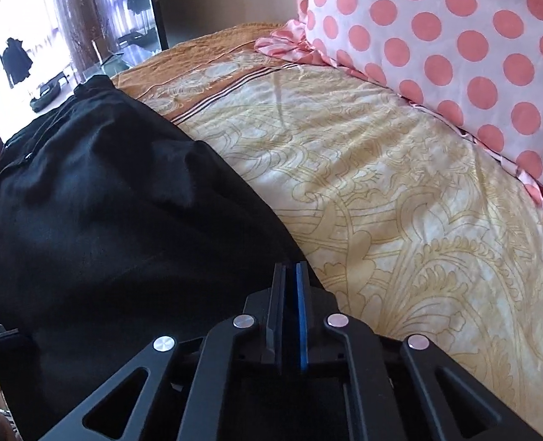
Which sits closer to the camera, the spot at pixel (x=335, y=353) or the spot at pixel (x=494, y=153), in this frame? Tell me briefly. Answer: Going with the spot at pixel (x=335, y=353).
Given the yellow bedsheet seen at (x=397, y=193) and the spot at pixel (x=155, y=140), return the one farther from the camera. Tell me briefly. Answer: The spot at pixel (x=155, y=140) is the more distant one.
Tell me the distance from the camera to the spot at pixel (x=448, y=308). (in mm) Tell me briefly. Answer: Looks like 110 millimeters.
Along the viewing direction, how far away is the spot at pixel (x=111, y=329)? (in mm) Tell me briefly. Answer: The depth is 108 millimeters.
